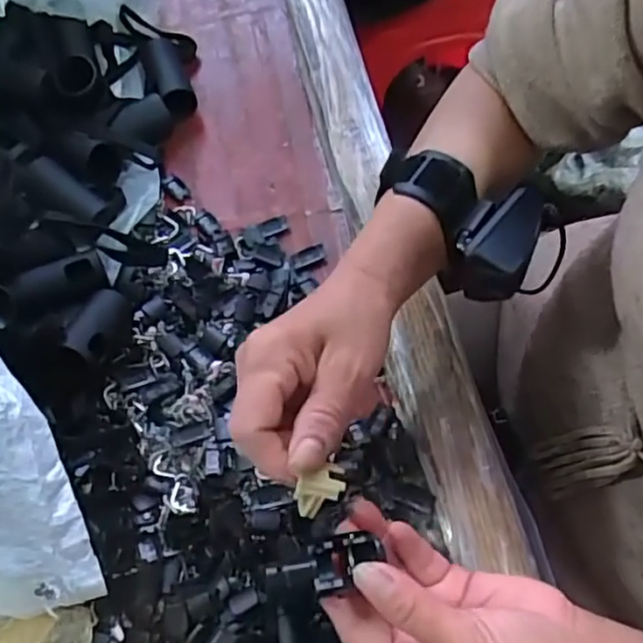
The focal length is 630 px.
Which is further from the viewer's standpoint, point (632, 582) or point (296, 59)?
point (296, 59)

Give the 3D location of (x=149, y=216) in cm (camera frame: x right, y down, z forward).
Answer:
(-12.6, -7.6, 46.5)

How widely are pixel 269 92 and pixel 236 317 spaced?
0.22 metres

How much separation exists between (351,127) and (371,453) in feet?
0.81

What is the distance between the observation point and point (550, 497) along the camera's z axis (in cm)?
40.8

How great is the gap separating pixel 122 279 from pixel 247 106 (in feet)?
0.61

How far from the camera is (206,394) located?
1.314 feet

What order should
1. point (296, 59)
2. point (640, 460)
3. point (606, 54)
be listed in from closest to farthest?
1. point (606, 54)
2. point (640, 460)
3. point (296, 59)

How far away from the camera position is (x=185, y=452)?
1.259ft

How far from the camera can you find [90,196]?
0.44m

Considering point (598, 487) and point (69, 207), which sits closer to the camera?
point (598, 487)

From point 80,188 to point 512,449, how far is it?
0.39 metres

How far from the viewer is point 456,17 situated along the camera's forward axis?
87.1 cm

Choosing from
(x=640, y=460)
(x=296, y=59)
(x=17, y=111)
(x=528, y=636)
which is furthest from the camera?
(x=296, y=59)

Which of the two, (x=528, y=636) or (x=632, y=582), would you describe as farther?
(x=632, y=582)

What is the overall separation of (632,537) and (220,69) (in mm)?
460

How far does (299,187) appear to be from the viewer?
0.48 m

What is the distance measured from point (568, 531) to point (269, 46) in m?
0.44

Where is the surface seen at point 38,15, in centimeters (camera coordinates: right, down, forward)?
(-20.7, -22.3, 47.4)

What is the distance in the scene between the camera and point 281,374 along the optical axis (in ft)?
0.89

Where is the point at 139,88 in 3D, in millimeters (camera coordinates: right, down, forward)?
(-147, -187, 519)

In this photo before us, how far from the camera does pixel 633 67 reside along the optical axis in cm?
30.1

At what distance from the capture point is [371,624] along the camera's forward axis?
11.04 inches
